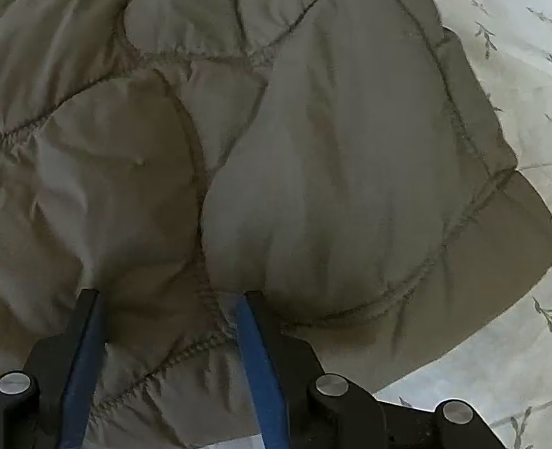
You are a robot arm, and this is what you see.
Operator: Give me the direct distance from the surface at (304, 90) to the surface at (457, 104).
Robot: about 5.1 cm
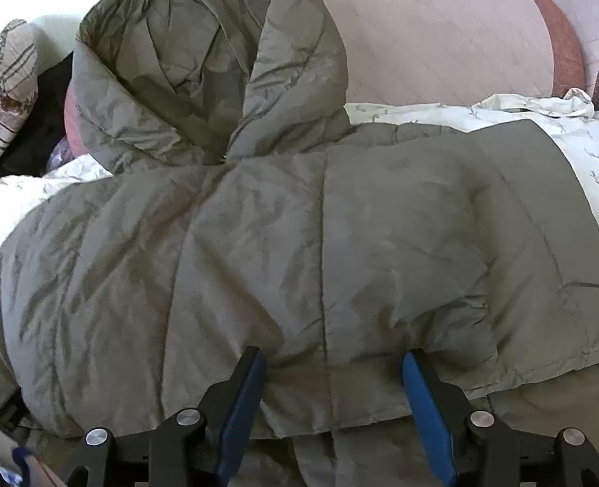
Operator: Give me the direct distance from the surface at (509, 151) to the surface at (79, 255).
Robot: about 26.9 cm
